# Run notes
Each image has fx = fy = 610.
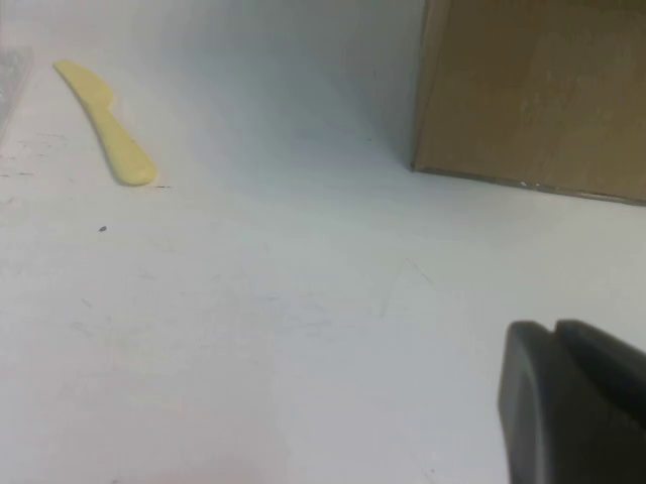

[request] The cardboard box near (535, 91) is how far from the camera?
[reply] It's about 12.9 in away.
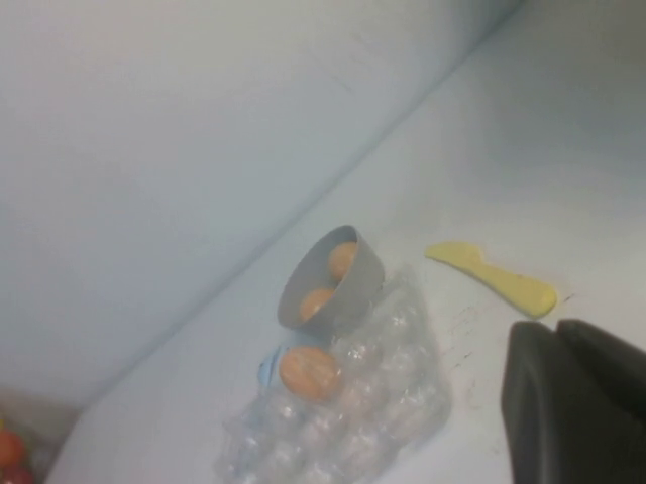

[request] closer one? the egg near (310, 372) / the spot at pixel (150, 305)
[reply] It's the egg near (310, 372).
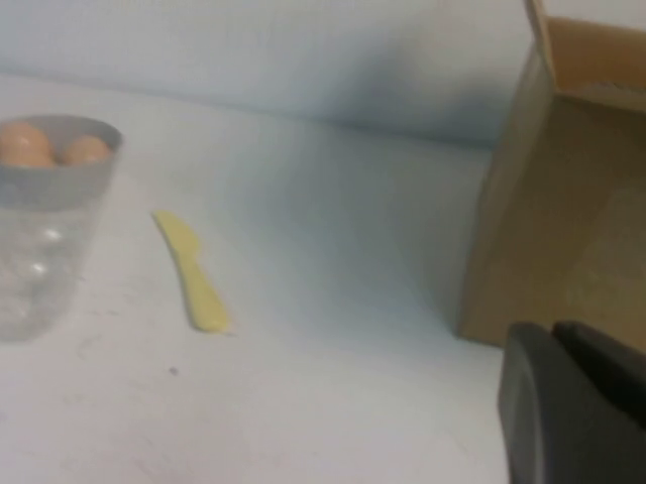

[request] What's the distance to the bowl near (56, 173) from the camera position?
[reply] 18.8 in or so.
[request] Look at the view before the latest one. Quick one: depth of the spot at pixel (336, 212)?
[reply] Roughly 31.0 in.
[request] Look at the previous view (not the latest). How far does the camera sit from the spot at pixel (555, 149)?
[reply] Its depth is about 18.6 in.
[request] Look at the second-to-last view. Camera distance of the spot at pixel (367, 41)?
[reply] Around 28.1 in.
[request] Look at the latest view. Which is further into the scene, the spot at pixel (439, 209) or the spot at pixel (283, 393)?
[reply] The farther one is the spot at pixel (439, 209).
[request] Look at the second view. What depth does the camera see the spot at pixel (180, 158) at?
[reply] That's 32.1 in.
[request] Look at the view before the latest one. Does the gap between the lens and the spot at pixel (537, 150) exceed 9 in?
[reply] yes
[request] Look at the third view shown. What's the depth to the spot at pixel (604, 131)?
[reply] The spot at pixel (604, 131) sits about 12.1 in away.
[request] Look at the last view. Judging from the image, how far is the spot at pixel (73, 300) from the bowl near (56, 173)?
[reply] That's roughly 4.6 in.
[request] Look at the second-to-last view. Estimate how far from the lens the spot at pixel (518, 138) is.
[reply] Roughly 20.8 in.
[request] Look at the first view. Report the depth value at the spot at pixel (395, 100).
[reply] Close to 18.0 in.
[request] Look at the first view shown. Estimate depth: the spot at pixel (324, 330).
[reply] Close to 11.2 in.
